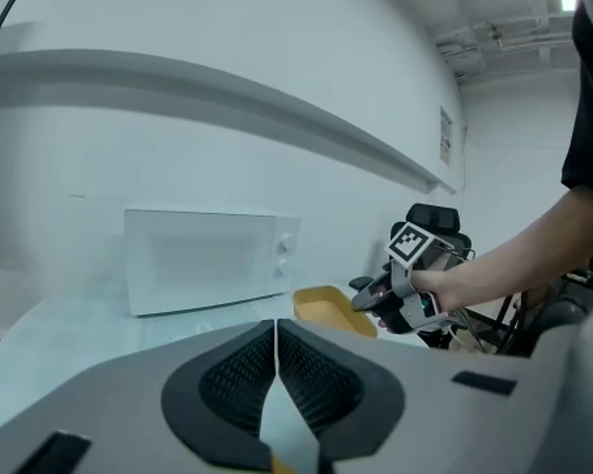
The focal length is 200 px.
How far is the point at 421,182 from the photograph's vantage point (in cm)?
177.2

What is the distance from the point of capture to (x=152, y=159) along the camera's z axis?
607 millimetres

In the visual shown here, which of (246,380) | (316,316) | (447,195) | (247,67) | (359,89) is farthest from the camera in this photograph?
(447,195)

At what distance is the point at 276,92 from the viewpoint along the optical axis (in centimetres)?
67.5

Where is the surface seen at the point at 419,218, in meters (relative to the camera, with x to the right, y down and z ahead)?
(0.858, -0.117, 1.276)

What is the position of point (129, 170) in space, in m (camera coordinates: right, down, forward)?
(-0.626, -0.249, 0.569)

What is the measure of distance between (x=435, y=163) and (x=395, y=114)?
841mm

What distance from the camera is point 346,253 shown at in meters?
1.348

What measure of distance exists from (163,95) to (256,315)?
86.7 centimetres

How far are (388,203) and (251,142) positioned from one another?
117.0 cm

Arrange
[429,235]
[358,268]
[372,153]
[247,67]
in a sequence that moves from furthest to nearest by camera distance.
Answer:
[358,268] > [372,153] > [247,67] > [429,235]

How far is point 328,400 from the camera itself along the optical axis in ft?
0.229

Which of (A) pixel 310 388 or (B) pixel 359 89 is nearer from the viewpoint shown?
(A) pixel 310 388

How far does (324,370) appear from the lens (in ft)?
0.241

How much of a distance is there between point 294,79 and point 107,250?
1.045 metres

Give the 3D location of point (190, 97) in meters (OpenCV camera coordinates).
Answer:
(-0.419, -0.567, 0.616)

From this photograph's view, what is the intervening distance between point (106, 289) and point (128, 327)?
197mm

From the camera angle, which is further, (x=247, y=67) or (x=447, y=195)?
(x=447, y=195)

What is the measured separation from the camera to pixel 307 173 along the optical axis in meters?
1.017

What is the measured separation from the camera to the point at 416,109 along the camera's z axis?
4.217 ft

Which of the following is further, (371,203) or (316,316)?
(371,203)

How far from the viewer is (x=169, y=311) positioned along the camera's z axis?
402 millimetres

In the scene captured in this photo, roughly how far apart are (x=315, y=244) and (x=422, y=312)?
914 mm
